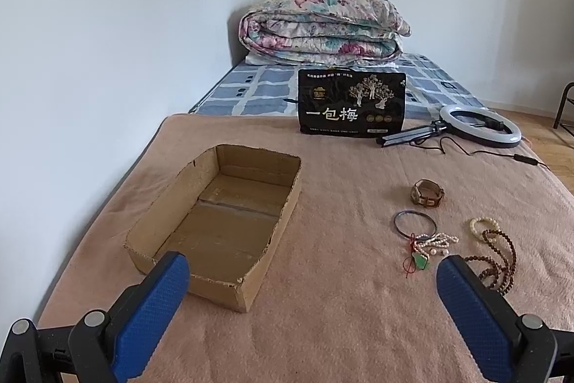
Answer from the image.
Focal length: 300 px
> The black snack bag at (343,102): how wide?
14.6 cm
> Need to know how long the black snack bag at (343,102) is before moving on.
23.7 cm
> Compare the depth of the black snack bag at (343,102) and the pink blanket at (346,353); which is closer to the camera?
the pink blanket
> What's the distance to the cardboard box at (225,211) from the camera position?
45.6 cm
